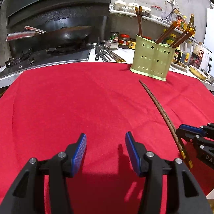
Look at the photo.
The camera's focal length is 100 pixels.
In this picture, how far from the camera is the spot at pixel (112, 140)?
154 mm.
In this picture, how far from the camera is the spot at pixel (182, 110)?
218 mm.
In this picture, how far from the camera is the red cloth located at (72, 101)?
209 mm.
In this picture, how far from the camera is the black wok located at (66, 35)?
373 mm.
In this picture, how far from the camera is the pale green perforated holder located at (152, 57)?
283 mm.
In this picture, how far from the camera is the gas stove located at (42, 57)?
443 mm.
